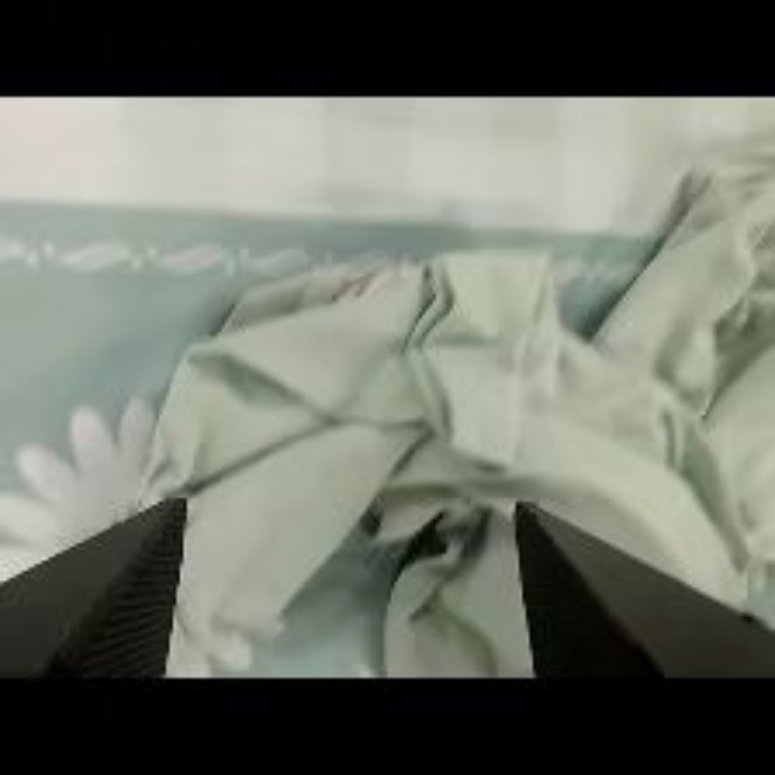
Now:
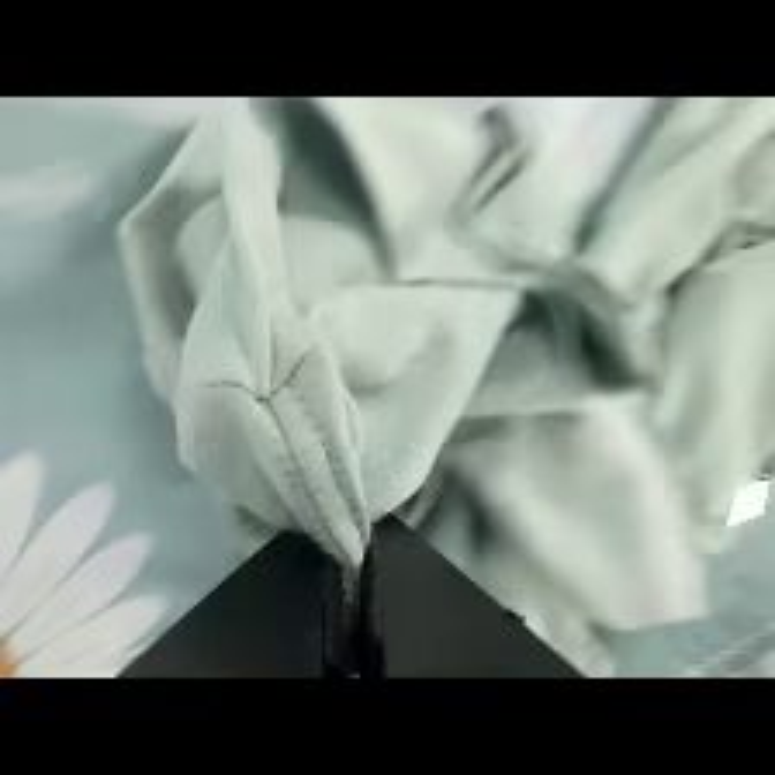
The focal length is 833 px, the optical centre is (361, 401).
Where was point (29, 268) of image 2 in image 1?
[184, 296]
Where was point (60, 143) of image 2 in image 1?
[200, 217]
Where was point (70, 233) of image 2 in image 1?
[209, 273]
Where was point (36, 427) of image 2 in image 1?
[192, 400]
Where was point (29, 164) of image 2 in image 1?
[182, 232]
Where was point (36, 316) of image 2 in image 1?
[189, 327]
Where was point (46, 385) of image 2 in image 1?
[198, 372]
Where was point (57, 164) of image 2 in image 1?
[198, 230]
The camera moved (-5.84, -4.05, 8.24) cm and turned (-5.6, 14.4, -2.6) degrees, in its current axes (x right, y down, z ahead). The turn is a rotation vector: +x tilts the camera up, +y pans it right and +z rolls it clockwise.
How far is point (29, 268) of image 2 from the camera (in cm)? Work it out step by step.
Match in image 1: (184, 296)
Lens distortion: small
Without the rotation = (184, 296) rotated by (5.6, -14.4, 2.6) degrees = (-51, 184)
Parallax in y = 184 - 268 = -84 px
Pixels from centre = 184 - 401 = -217 px
Depth = (focal length · move down - pixels from centre · move ahead) / parallax = (833 · (-4.05) - (-217) · 8.24) / (-84) = (-3373.65 - (-1788.08)) / (-84) = -1585.57 / (-84) = 18.9 cm
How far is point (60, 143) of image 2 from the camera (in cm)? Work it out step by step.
Match in image 1: (200, 217)
Lens distortion: small
Without the rotation = (200, 217) rotated by (5.6, -14.4, 2.6) degrees = (-30, 96)
Parallax in x = -30 - 60 = -90 px
Pixels from centre = -30 - 361 = -391 px
Depth = (focal length · move right - pixels from centre · move ahead) / parallax = (833 · (-5.84) - (-391) · 8.24) / (-90) = (-4864.72 - (-3221.84)) / (-90) = -1642.88 / (-90) = 18.3 cm
